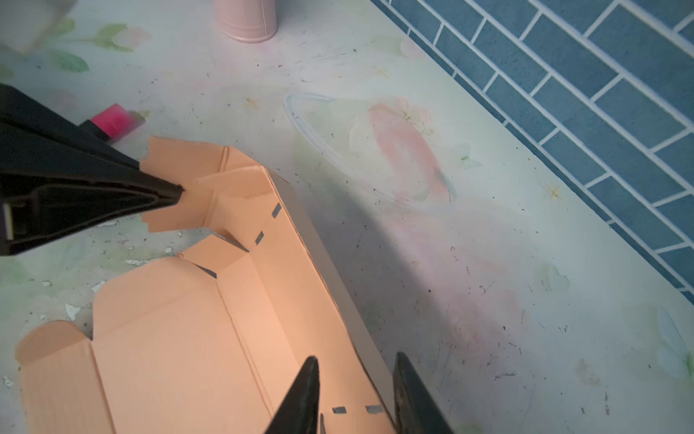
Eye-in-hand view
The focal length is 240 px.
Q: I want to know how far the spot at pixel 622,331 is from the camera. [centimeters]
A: Approximately 32.1 centimeters
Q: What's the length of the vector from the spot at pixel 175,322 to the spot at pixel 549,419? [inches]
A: Approximately 15.5 inches
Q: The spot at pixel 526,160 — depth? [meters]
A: Approximately 0.411 meters
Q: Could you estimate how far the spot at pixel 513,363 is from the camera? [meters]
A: Approximately 0.276 meters
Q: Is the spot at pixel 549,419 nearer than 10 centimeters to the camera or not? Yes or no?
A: No
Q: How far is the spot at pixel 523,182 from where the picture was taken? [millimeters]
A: Approximately 390 millimeters
